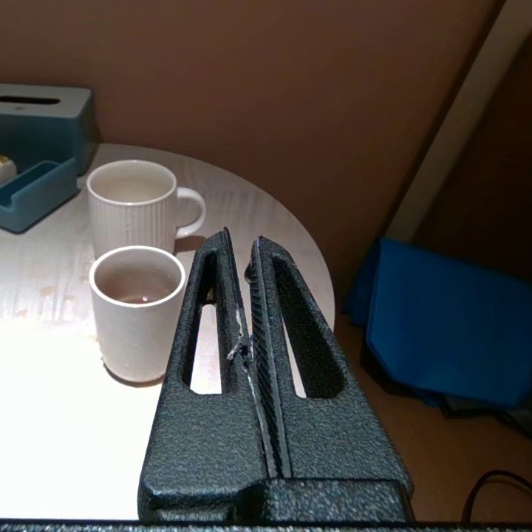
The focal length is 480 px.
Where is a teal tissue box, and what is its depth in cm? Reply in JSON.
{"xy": [28, 123], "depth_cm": 63.1}
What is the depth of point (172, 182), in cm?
50.2
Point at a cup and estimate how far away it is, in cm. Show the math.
Location: (137, 272)
Opposite edges: (137, 246), (137, 381)
Apparent size = 381 − 246 = 135 px
Real size ≈ 11.2 cm
Distance = focal length × real size / apparent size = 480 × 11.2 / 135 = 39.8 cm
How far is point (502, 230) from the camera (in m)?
0.831
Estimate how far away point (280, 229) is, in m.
0.609
